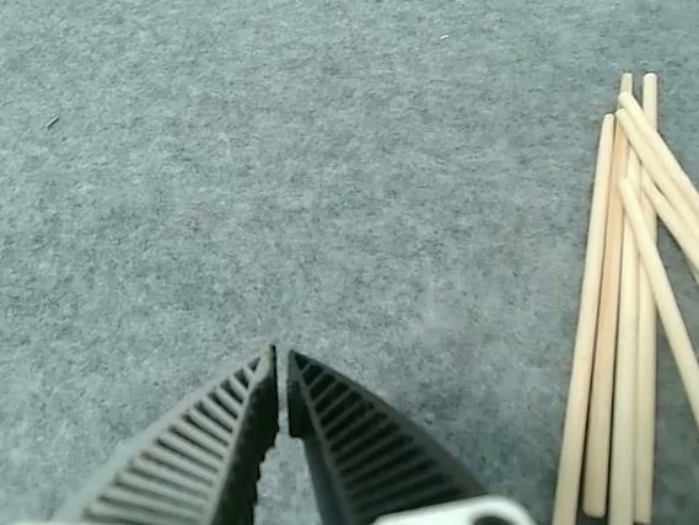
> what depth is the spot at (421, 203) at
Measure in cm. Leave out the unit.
20.9
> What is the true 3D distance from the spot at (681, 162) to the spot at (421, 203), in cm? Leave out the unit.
9.1
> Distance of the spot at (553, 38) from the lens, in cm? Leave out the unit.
24.0
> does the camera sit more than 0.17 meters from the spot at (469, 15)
Yes.
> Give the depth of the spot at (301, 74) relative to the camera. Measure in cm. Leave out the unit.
25.2
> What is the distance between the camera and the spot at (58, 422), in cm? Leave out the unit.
18.8
